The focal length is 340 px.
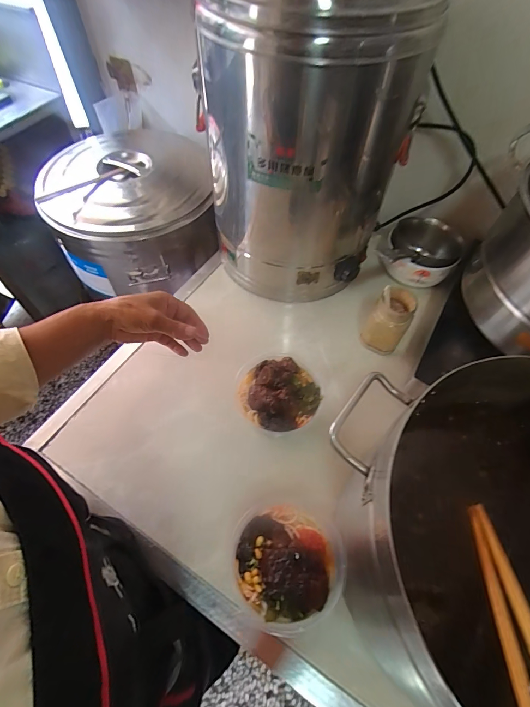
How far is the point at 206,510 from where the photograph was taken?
51.0 cm

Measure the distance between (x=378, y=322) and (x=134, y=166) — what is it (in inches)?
24.31

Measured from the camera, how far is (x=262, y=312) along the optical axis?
69.8 cm

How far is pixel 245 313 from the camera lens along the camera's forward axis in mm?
698

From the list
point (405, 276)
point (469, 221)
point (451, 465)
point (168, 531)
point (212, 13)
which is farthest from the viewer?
point (469, 221)

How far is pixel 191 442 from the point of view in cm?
56.7

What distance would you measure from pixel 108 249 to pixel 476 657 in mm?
826

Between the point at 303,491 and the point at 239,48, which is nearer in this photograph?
the point at 239,48

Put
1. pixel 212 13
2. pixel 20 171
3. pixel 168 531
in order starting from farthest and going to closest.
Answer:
pixel 20 171 → pixel 168 531 → pixel 212 13

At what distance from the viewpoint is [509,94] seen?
0.538 metres

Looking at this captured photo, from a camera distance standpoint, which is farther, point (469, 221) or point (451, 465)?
point (469, 221)

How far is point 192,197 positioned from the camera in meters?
0.788

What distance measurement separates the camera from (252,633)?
436mm

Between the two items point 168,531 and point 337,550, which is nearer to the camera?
point 337,550

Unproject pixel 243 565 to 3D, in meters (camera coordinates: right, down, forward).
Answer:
(-0.026, 0.260, 0.418)

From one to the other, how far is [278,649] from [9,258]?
1.351 meters

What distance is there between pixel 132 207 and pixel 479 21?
0.626 m

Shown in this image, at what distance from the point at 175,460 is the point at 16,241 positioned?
105.7 centimetres

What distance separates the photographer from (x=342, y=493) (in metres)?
0.503

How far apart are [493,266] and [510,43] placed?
0.302m

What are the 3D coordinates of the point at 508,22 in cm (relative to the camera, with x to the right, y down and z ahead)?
(31.1, -42.3, 43.7)

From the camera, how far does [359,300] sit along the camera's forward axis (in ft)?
2.343

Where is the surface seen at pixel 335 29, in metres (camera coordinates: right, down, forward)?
(0.067, -0.308, 0.325)
